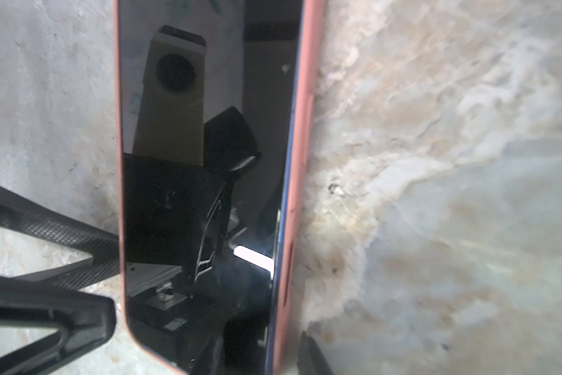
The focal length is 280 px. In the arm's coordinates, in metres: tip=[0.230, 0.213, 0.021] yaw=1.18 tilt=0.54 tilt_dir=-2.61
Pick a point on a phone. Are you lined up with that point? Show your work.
Phone: at (220, 14)
Going straight down, the gripper lands at: (258, 352)
Offset right in the picture ≈ -0.010 m
Offset up in the picture ≈ 0.101 m
Picture right, in the arm's axes = (cos(yaw), sin(yaw)) = (cos(1.18), sin(1.18)) = (0.381, 0.925)
Picture up, in the arm's axes = (-sin(yaw), cos(yaw)) = (-0.925, 0.381)
Move = offset right × picture right + offset up × picture up = -0.010 × (0.381, 0.925) + 0.101 × (-0.925, 0.381) = (-0.097, 0.029) m
Target = tip + move = (0.230, 0.213) + (-0.097, 0.029) = (0.133, 0.242) m
Length of the move = √((-0.097)² + 0.029²) = 0.101 m
Lined up (within 0.02 m)? 0.101 ≥ 0.02, so no
